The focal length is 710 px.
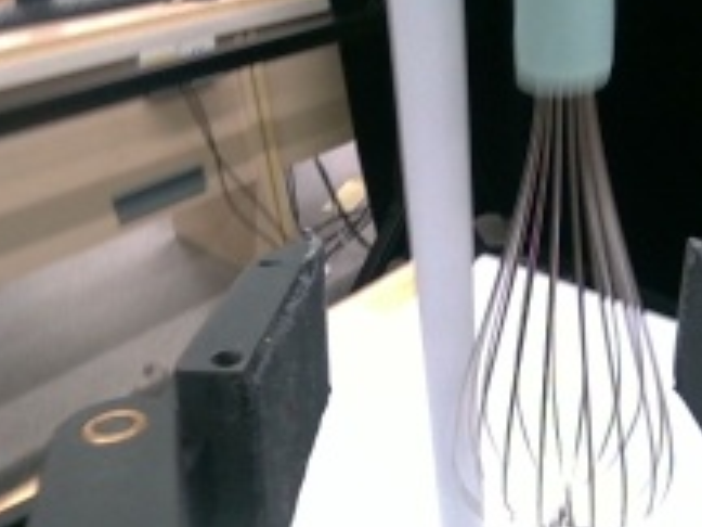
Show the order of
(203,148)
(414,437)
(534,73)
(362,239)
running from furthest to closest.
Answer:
(362,239) → (203,148) → (414,437) → (534,73)

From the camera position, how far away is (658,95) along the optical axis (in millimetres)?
1081

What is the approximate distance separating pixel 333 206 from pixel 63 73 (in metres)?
0.94

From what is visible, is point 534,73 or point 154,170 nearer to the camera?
point 534,73

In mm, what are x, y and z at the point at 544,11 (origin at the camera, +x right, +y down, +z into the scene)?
(42, -54, 147)

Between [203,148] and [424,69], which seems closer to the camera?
[424,69]

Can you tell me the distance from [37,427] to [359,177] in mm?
1133

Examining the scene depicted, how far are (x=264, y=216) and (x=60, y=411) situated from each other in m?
0.64

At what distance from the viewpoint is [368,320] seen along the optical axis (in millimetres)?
602

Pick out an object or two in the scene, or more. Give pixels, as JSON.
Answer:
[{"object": "pole", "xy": [433, 235]}, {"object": "whisk wires", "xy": [570, 365]}]

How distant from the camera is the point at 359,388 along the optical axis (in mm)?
524

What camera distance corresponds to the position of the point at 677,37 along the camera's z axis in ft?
3.36

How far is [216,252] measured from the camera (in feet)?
7.07

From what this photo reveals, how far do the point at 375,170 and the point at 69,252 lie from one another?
25.83 inches

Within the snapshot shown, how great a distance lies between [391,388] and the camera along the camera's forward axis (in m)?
0.52

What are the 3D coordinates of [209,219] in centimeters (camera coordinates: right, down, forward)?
(-39.6, -12.6, 207.2)

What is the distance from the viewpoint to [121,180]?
5.114ft

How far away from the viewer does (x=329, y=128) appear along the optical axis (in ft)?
6.13
